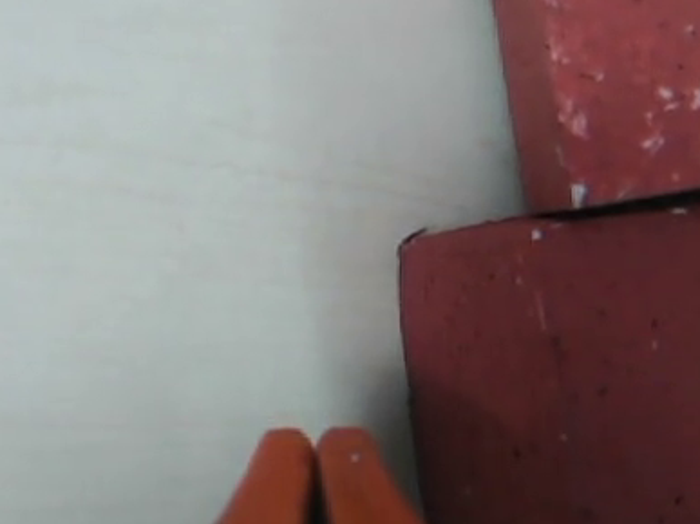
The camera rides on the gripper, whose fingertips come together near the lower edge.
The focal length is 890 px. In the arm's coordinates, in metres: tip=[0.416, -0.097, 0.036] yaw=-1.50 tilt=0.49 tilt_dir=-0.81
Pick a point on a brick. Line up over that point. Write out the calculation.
Brick: pixel (691, 18)
Where the gripper would land: (217, 425)
Offset right in the image ≈ 0.055 m
Offset up in the image ≈ 0.066 m
Image right, in the arm's axes = (cos(yaw), sin(yaw)) = (cos(-1.50), sin(-1.50)) = (0.071, -0.997)
Image up, in the arm's axes = (-sin(yaw), cos(yaw)) = (0.997, 0.071)
Move = offset right × image right + offset up × image up = 0.055 × (0.071, -0.997) + 0.066 × (0.997, 0.071) = (0.070, -0.050) m
New position = tip + move = (0.416, -0.097) + (0.070, -0.050) = (0.486, -0.147) m
Distance to move = √(0.070² + (-0.050)²) = 0.086 m
Lined up before moving (within 0.02 m)? 0.086 ≥ 0.02, so no
